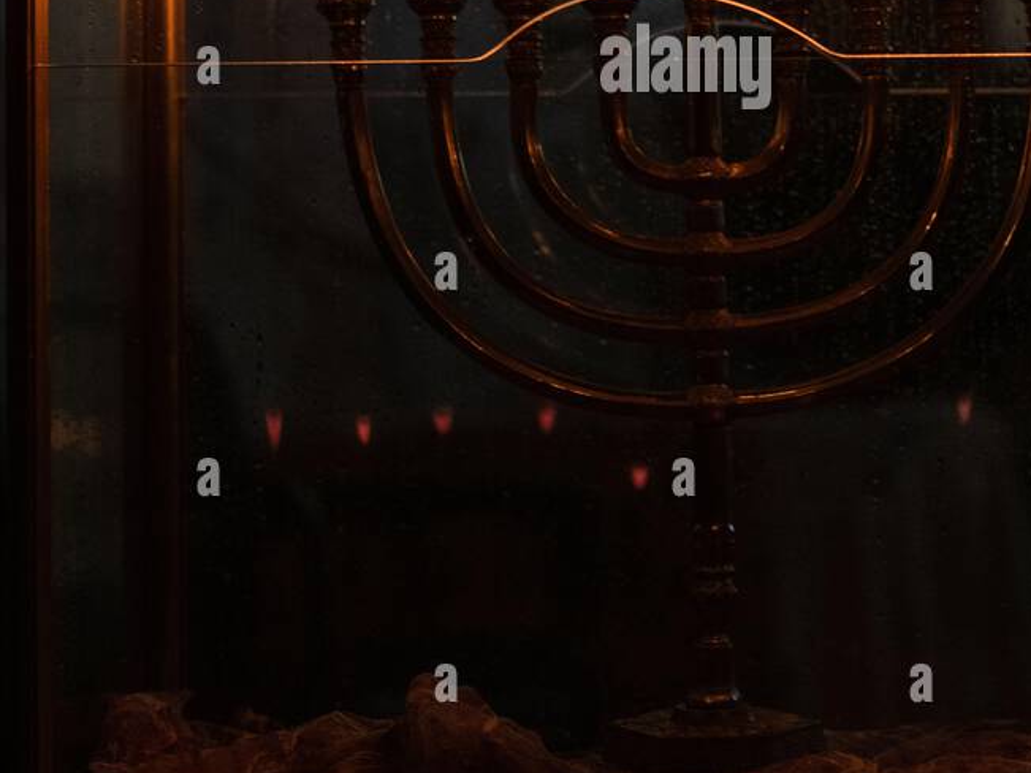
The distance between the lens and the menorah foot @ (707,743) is 122 centimetres.
